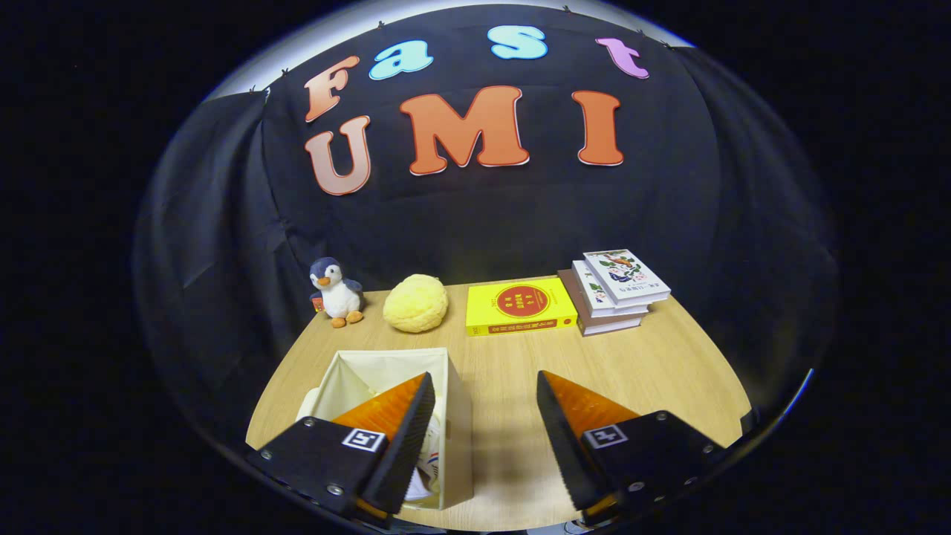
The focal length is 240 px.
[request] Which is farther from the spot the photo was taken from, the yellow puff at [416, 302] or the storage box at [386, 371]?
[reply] The yellow puff.
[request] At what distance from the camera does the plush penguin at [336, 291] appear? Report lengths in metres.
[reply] Around 0.600 m.
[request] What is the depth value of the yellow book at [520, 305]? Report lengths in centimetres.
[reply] Around 56.8 cm.
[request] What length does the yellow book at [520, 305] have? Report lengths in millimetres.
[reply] Around 254 mm.
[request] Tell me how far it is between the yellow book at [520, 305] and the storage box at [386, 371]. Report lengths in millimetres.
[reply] Around 347 mm.
